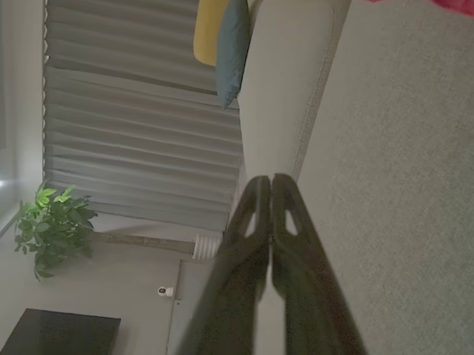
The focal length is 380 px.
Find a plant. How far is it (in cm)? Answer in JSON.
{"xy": [54, 228], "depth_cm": 349.4}
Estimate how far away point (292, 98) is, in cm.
69.2
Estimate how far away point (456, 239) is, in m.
0.183
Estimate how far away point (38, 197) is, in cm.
359.4
